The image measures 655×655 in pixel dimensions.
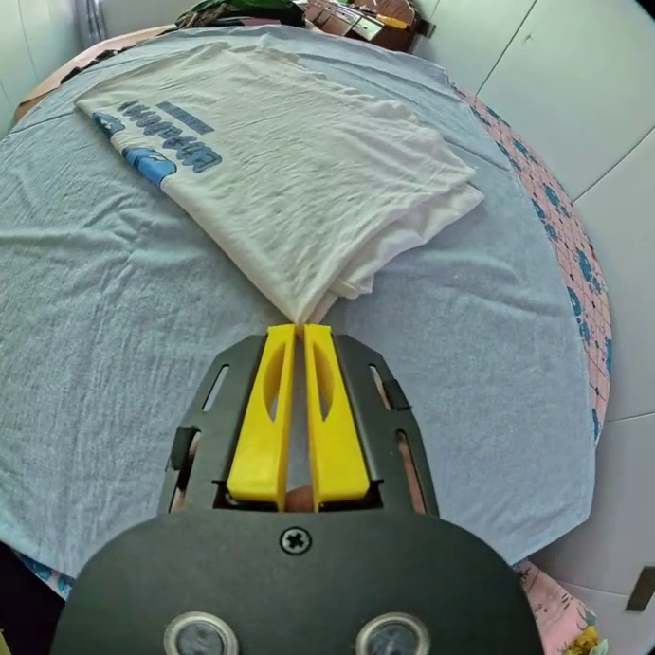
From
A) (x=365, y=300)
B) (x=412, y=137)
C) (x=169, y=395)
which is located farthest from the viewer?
(x=412, y=137)

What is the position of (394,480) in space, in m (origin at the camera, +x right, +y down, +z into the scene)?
(0.018, 0.039, 0.061)

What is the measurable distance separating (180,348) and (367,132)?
35.0 centimetres

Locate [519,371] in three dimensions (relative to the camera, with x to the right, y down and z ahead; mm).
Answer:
(210, 44, 243)

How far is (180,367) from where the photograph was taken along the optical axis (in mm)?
168

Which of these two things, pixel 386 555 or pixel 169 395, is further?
pixel 169 395

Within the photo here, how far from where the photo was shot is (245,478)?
5.8 centimetres

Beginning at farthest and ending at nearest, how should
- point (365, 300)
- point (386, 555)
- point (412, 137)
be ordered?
point (412, 137) > point (365, 300) > point (386, 555)

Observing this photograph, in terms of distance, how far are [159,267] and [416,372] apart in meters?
0.229

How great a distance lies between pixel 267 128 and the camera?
268 mm

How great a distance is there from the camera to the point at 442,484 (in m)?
0.183

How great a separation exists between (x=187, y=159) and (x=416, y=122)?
0.361 m

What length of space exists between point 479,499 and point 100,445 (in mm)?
314

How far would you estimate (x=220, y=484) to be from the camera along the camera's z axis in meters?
0.056

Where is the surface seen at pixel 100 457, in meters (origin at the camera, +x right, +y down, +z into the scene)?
(-0.160, 0.092, 0.130)

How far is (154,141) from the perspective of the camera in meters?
0.225

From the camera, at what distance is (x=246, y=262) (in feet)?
0.628

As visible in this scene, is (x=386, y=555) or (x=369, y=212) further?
(x=369, y=212)

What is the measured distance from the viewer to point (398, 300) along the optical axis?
0.229 metres

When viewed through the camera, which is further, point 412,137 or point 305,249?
point 412,137

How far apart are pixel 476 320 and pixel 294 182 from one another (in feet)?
0.739

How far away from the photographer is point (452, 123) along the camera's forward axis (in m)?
0.425

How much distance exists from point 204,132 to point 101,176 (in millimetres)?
131
